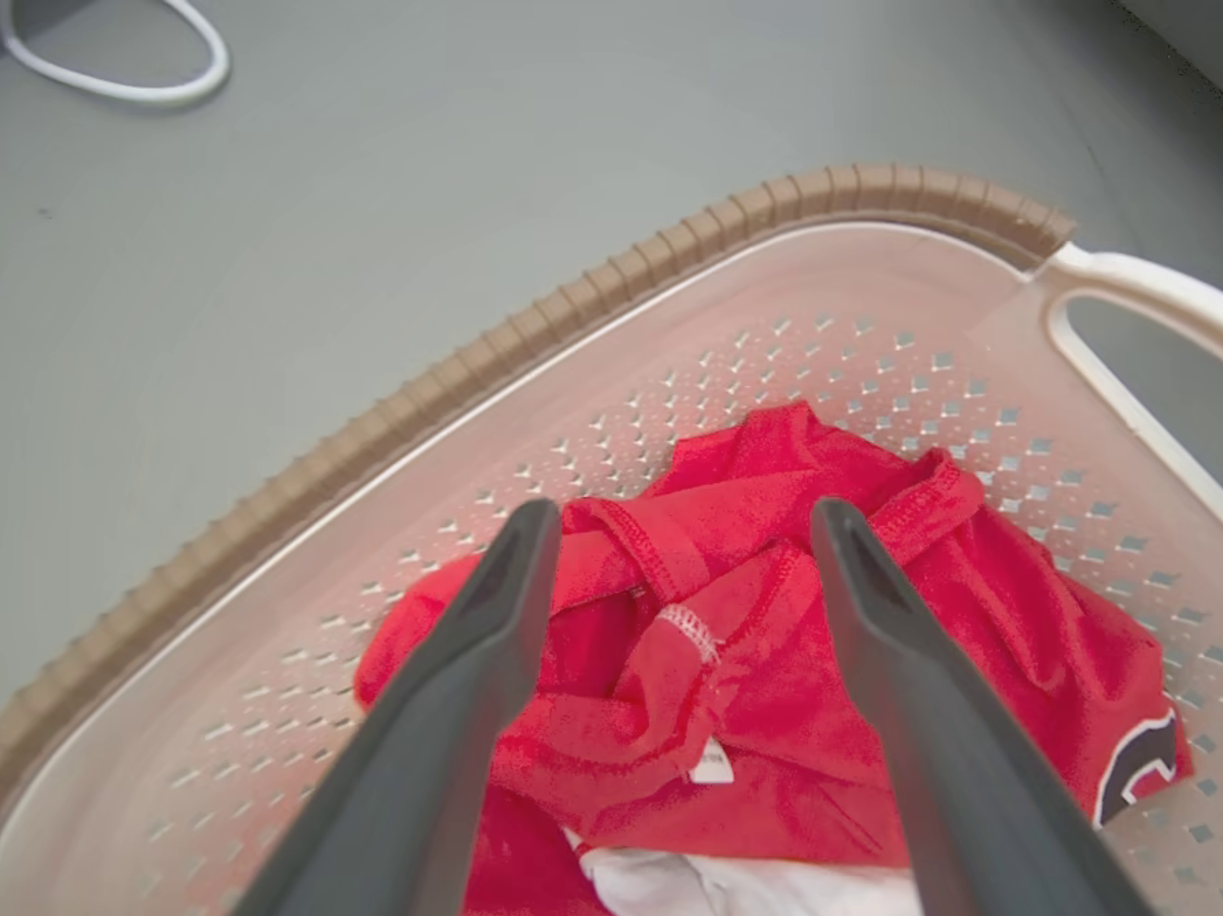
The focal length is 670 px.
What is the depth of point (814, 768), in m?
0.203
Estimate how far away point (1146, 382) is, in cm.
32.8
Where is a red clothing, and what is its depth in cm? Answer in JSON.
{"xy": [688, 641], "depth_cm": 19.5}
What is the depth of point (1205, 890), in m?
0.171
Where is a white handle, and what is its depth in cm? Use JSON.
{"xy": [1120, 278], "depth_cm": 15.1}
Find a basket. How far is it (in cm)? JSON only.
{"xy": [864, 289], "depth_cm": 19.3}
